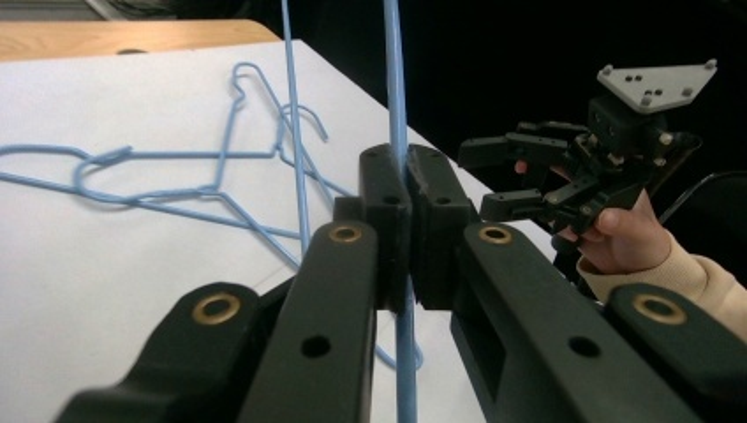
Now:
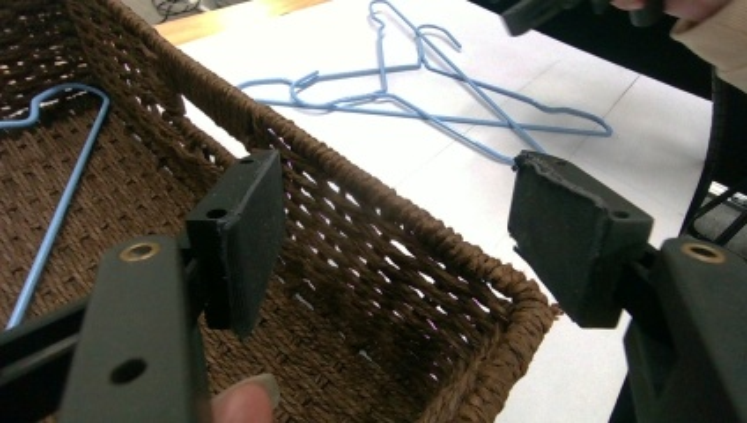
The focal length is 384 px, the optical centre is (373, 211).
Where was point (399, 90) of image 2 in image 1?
[235, 186]
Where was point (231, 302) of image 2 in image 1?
on the gripper
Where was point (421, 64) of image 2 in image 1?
[276, 152]
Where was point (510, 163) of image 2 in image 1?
hidden
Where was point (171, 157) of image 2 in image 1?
out of view
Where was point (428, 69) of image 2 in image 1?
[282, 160]
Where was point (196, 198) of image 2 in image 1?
out of view
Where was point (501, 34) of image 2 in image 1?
[374, 128]
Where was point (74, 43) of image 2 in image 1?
out of view
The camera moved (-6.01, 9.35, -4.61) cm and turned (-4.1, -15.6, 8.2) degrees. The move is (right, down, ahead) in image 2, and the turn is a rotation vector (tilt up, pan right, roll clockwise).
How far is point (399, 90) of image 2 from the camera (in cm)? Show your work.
Match in image 1: (235, 186)
Lens distortion: small
With the camera's turn undone = (235, 186) rotated by (4.1, 15.6, -8.2) degrees = (340, 172)
Disparity in y = 172 - 90 = 82 px
Pixels from centre = 172 - 211 = -39 px
Depth = (focal length × move down - pixels from centre × move ahead) / disparity = (384 × 9.35 - (-39) × (-4.61)) / 82 = (3590.4 - 179.79) / 82 = 3410.61 / 82 = 41.6 cm
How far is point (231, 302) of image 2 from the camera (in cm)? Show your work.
Match in image 1: it moves with the camera, so can't triangulate
Estimated depth ≈ 8.1 cm
